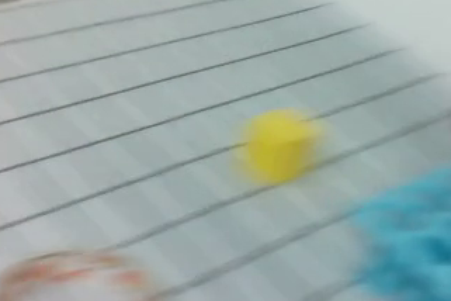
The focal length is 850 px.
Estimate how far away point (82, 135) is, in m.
0.57
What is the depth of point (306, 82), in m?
0.68
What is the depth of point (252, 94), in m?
0.65
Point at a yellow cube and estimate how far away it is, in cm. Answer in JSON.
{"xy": [278, 148], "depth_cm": 53.9}
